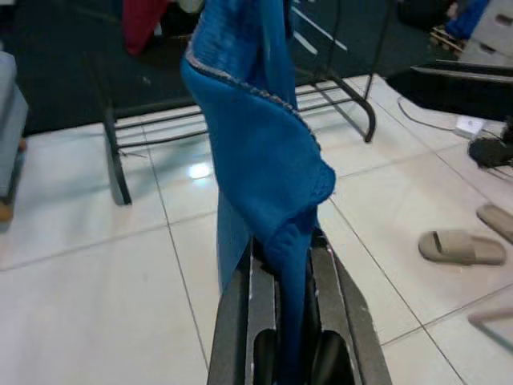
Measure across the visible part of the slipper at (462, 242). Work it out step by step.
True span ≈ 10.5 cm
Edges: (462, 229), (462, 265)
Span in pixels = 265 - 229 = 36 px
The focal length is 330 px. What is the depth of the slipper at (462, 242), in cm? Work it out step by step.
Distance = focal length * true span / span in pixels = 330 * 10.5 / 36 = 96.2 cm
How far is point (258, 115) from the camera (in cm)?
7.5
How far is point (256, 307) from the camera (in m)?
0.07
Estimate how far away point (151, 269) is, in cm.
87.9
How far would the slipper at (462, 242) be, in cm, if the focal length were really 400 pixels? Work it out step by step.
Distance = focal length * true span / span in pixels = 400 * 10.5 / 36 = 116.7 cm
